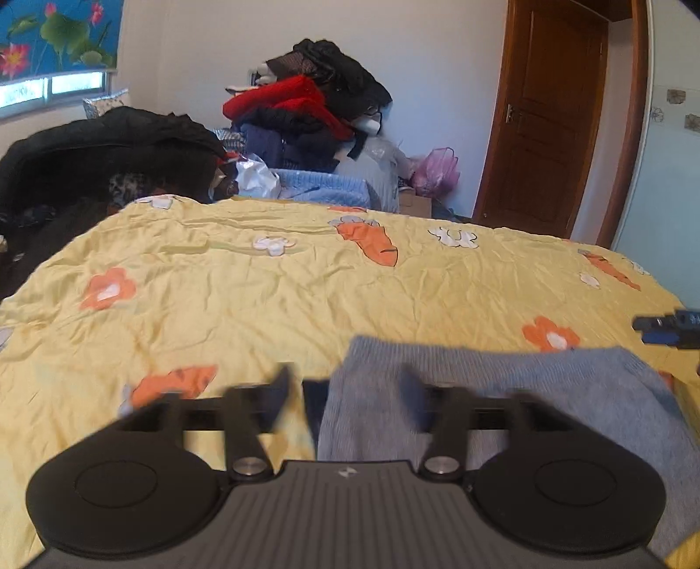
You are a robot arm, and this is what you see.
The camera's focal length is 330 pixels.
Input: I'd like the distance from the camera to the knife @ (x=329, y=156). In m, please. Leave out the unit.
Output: Not found.
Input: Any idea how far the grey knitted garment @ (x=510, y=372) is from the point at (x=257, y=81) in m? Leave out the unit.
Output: 2.06
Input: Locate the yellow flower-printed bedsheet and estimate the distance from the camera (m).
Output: (x=263, y=307), 0.35 metres
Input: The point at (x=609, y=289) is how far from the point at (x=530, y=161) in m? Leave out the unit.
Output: 1.96
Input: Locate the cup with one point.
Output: No cup in view.
